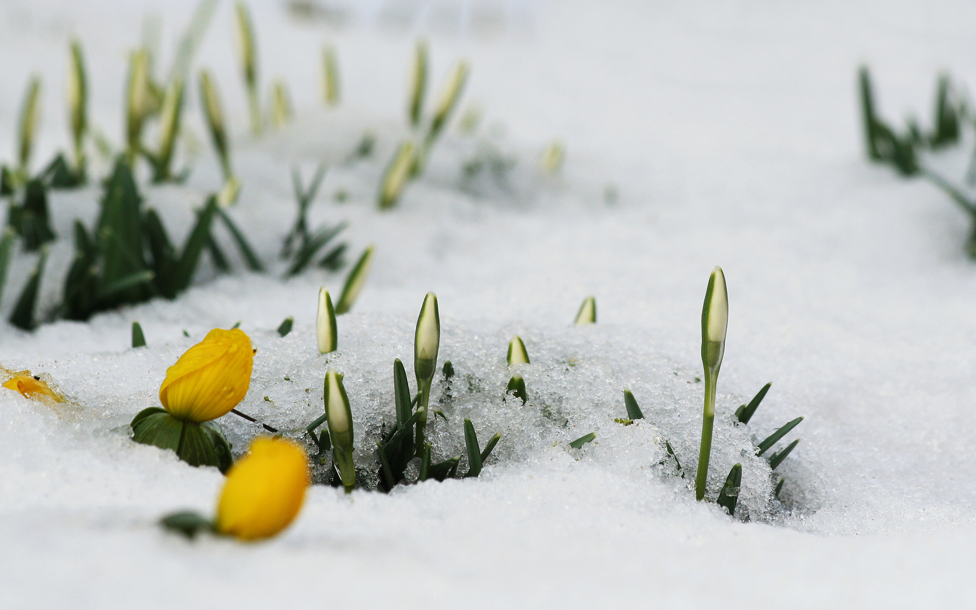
Q: What is the depth value of the yellow flower near (264, 490)?
A: That's 173 millimetres.
Q: Give me the range from the camera to the green stem near (706, 432).
A: Close to 236 millimetres.
Q: Tell me the distance between the camera and the snowdrop bud near (340, 427).
A: That's 229 millimetres.
